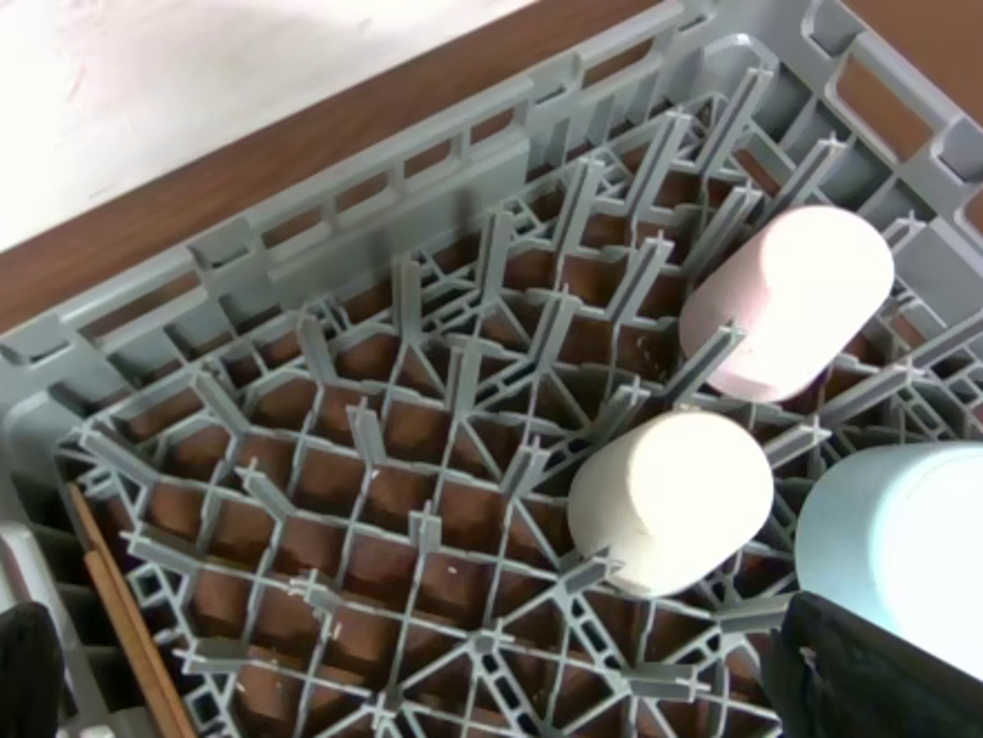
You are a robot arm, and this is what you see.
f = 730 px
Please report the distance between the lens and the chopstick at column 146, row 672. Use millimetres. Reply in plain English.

The chopstick at column 146, row 672 has a depth from the camera of 338 millimetres.

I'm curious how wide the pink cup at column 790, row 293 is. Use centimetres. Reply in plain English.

Measured across, the pink cup at column 790, row 293 comes to 6.6 centimetres.

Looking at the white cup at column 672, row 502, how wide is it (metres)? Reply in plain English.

The white cup at column 672, row 502 has a width of 0.080 metres.

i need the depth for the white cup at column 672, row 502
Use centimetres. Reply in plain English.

The range from the camera to the white cup at column 672, row 502 is 27.8 centimetres.

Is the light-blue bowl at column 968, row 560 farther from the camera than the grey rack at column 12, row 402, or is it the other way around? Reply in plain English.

Looking at the light-blue bowl at column 968, row 560 and the grey rack at column 12, row 402, the one further back is the grey rack.

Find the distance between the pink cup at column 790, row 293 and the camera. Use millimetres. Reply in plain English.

The camera sees the pink cup at column 790, row 293 at a depth of 310 millimetres.

